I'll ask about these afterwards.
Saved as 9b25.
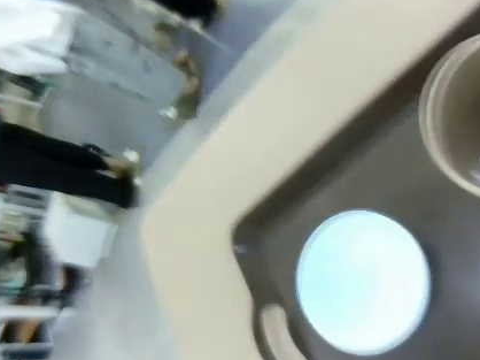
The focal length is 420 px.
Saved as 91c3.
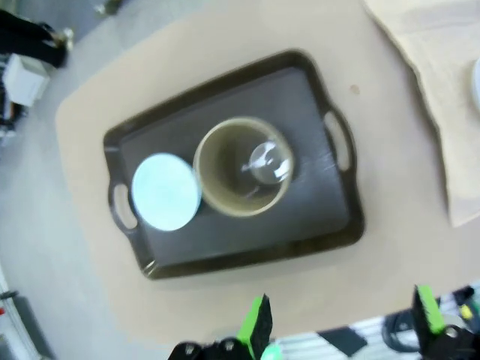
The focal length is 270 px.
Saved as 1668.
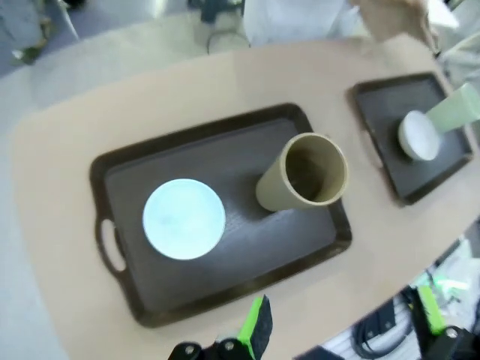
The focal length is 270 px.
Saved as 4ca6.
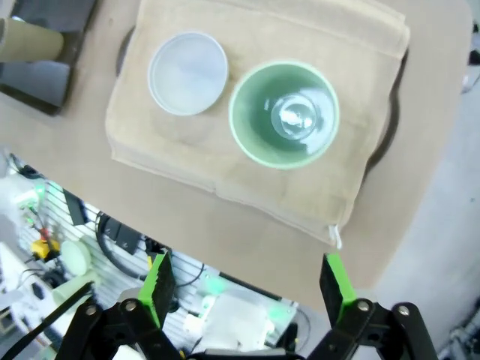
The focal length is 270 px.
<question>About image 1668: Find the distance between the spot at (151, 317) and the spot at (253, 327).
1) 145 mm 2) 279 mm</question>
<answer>2</answer>
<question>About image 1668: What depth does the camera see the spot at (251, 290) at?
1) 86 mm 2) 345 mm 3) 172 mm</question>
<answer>2</answer>
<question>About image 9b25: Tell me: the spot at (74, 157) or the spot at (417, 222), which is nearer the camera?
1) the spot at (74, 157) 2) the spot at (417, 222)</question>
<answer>2</answer>
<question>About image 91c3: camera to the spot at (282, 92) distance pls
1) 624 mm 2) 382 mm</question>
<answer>2</answer>
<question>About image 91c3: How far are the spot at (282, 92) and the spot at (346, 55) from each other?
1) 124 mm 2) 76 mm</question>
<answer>1</answer>
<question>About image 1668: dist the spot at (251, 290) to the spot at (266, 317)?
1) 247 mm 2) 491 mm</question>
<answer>1</answer>
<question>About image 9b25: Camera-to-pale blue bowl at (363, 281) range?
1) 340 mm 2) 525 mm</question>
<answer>1</answer>
